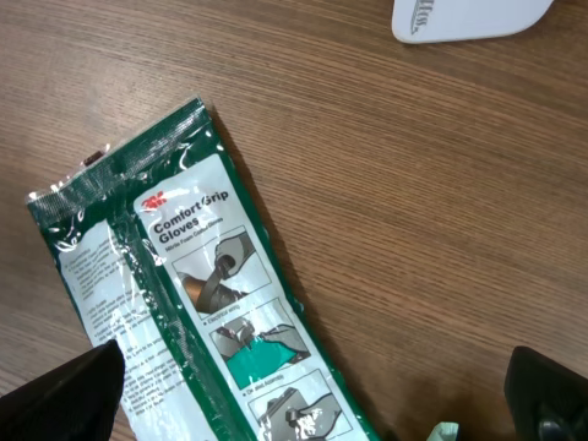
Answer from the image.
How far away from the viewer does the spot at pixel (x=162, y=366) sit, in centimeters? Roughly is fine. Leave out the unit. 24
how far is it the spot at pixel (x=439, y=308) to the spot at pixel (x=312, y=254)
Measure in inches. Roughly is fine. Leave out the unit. 3
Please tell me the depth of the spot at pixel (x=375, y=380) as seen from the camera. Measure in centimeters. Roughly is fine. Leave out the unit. 24
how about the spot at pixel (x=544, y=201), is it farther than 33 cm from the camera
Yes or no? No.
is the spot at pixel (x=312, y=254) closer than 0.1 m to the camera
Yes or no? No.
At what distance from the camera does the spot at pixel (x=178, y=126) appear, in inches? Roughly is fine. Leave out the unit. 10
